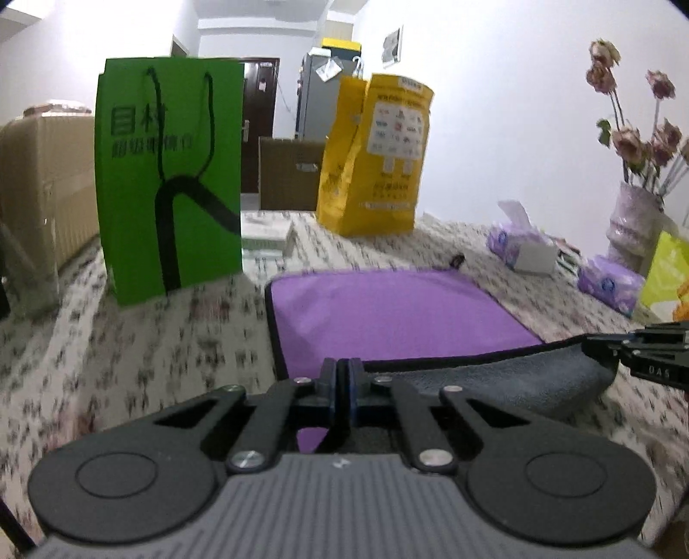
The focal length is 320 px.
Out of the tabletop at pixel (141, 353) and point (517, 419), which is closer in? Between the tabletop at pixel (141, 353) and point (517, 419), the one that comes first in depth is point (517, 419).
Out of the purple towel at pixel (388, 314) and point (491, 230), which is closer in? Between the purple towel at pixel (388, 314) and point (491, 230), the one that comes first in depth is the purple towel at pixel (388, 314).
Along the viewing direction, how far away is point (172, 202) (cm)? Point (172, 202) has a depth from the camera of 30.9 centimeters.
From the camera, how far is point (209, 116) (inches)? The distance between the lens and point (209, 116) is 11.7 inches.
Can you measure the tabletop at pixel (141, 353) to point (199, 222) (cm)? The segment joining the tabletop at pixel (141, 353) and point (199, 222) has a length of 17.0 centimeters.
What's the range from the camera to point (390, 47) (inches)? In this image, the depth of point (390, 47) is roughly 77.5 inches.
